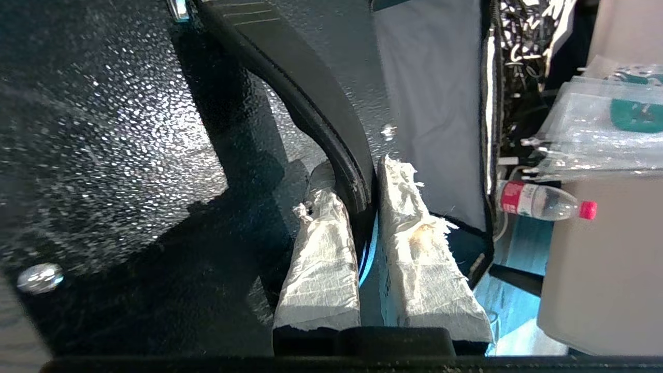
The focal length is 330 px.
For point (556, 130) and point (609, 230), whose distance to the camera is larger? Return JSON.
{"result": "point (609, 230)"}

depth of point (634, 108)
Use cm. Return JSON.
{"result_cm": 52.8}

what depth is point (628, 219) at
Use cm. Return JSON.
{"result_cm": 68.6}

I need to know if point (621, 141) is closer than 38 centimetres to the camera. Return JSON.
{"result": false}

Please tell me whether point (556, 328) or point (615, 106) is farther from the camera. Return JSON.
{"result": "point (556, 328)"}

